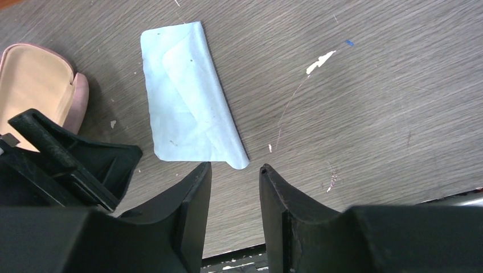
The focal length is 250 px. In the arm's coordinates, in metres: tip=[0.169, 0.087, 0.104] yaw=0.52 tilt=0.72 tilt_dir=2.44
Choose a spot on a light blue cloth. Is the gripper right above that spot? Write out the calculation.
Light blue cloth: at (195, 133)
Spot straight below the gripper: (264, 138)
Gap right in the image ≈ -0.073 m
Gap up in the image ≈ 0.000 m
Image right, in the arm's axes = (cos(yaw), sin(yaw)) = (cos(0.52), sin(0.52)) = (0.868, 0.497)
Image up, in the arm's axes = (-sin(yaw), cos(yaw)) = (-0.497, 0.868)
Move = gap right × image right + gap up × image up = -0.073 × (0.868, 0.497) + 0.000 × (-0.497, 0.868) = (-0.063, -0.036) m
New position = tip + move = (0.169, 0.087) + (-0.063, -0.036) = (0.106, 0.051) m
Distance to move = √((-0.063)² + (-0.036)²) = 0.073 m
Lined up (within 0.02 m)? 0.073 ≥ 0.02, so no
